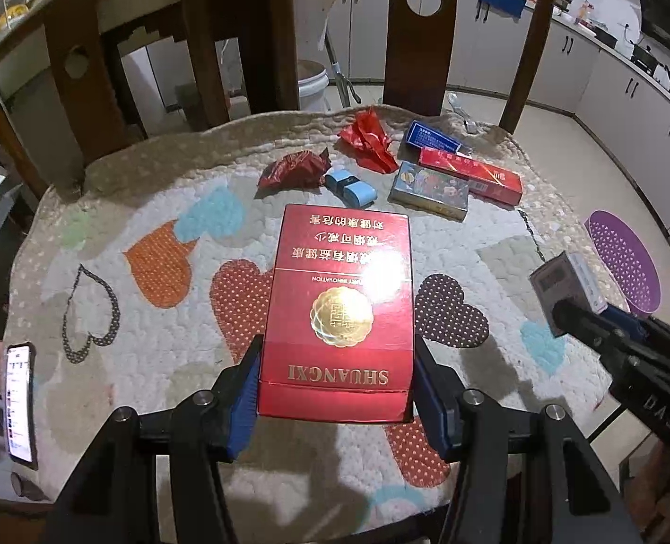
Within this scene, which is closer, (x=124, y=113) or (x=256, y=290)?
(x=256, y=290)

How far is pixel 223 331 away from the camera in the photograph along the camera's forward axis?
23.1 centimetres

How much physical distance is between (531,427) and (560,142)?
77.42 inches

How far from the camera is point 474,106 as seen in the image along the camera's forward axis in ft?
4.414

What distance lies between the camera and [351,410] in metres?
0.092

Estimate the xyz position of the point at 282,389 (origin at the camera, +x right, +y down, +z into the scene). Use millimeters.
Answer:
(-18, 40, 93)

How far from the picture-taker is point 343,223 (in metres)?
0.118

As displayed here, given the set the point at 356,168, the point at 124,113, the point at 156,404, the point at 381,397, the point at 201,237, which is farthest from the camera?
the point at 124,113

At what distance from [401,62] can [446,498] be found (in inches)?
18.42

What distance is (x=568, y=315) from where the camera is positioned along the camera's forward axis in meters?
0.127

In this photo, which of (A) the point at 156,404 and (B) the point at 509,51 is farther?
(B) the point at 509,51

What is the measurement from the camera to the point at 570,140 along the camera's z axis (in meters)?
1.297

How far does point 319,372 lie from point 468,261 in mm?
229

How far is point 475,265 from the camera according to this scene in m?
0.268

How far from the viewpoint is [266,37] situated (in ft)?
0.816

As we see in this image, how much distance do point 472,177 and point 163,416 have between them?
0.356 metres

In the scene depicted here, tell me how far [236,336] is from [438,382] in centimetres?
18.6

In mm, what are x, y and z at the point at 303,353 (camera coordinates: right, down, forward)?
(-11, 28, 98)

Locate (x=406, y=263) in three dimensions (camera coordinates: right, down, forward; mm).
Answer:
(29, -3, 114)

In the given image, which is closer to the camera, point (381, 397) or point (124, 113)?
point (381, 397)

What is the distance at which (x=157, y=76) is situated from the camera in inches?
43.24

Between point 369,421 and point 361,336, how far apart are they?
0.031m

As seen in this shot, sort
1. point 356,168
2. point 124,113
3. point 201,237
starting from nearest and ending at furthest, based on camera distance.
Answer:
point 201,237 < point 356,168 < point 124,113
